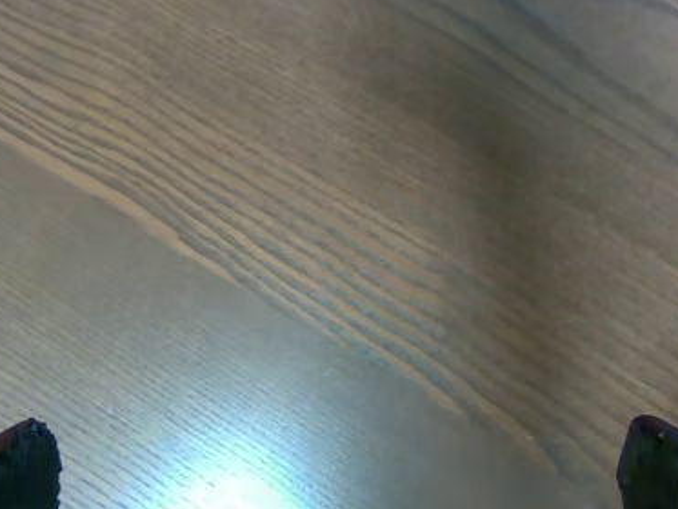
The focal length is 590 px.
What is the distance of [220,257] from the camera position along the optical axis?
357 millimetres

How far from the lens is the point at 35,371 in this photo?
35.1 centimetres

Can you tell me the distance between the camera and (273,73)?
36.6cm

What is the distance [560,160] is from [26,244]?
33.2cm

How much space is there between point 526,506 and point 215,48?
334mm

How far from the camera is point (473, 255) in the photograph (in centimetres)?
35.8

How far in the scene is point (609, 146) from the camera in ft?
1.195

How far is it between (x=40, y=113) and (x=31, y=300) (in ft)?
0.384

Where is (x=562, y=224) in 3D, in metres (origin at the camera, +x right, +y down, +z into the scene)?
(0.135, -0.018, 0.360)

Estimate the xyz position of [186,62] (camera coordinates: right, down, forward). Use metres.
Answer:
(-0.096, -0.121, 0.367)

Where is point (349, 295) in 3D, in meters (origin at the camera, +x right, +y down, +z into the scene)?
(0.006, 0.024, 0.355)

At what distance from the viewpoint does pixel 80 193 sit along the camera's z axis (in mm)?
359

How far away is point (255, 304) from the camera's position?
1.163 feet

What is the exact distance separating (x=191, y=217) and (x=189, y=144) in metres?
0.046

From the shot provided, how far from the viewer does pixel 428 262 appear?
0.357 m

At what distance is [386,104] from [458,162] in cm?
5.7

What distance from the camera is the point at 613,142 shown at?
0.364m

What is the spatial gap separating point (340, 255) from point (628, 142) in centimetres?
19.0
